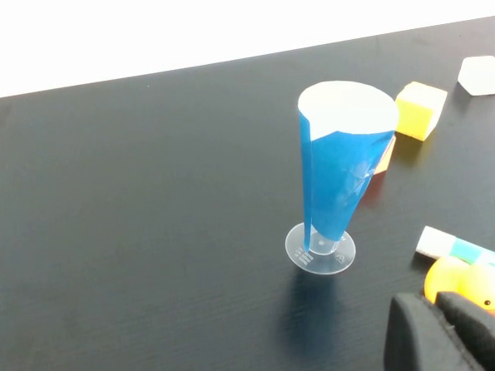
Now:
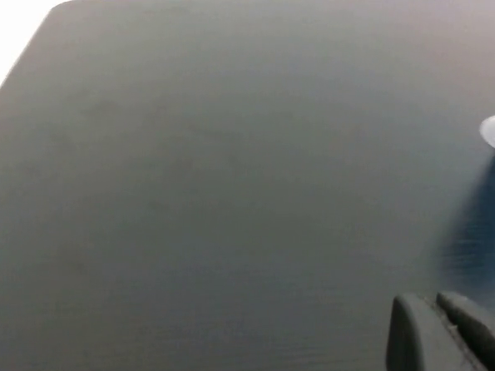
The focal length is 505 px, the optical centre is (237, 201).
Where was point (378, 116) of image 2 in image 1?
[202, 253]
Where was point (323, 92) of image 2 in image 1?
[152, 227]
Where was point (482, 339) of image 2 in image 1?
on the gripper
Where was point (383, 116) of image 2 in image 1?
[207, 252]
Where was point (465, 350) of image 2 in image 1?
on the gripper
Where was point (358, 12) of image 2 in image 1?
[180, 107]
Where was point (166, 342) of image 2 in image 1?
out of view
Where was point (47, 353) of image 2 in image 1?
out of view
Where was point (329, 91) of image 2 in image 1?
[157, 225]
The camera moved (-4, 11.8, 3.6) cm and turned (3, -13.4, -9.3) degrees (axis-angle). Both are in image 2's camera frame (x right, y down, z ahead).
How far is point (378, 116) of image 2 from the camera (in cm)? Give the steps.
Same point in image 1: (202, 253)
Lens distortion: small
Without the rotation = (202, 253) rotated by (-3, 13.4, 9.3) degrees = (310, 284)
Parallax in y = 284 - 116 = 168 px
Pixels from centre = 284 - 201 = 83 px
Depth = (focal length * move down - pixels from centre * move ahead) / parallax = (505 * 11.8 - 83 * 3.6) / 168 = (5959 - 298.8) / 168 = 5660.2 / 168 = 33.7 cm
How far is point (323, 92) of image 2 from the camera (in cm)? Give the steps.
Same point in image 1: (152, 227)
Lens distortion: small
Without the rotation = (152, 227) rotated by (-3, 13.4, 9.3) degrees = (265, 249)
Parallax in y = 249 - 92 = 157 px
Pixels from centre = 249 - 201 = 48 px
Depth = (focal length * move down - pixels from centre * move ahead) / parallax = (505 * 11.8 - 48 * 3.6) / 157 = (5959 - 172.8) / 157 = 5786.2 / 157 = 36.9 cm
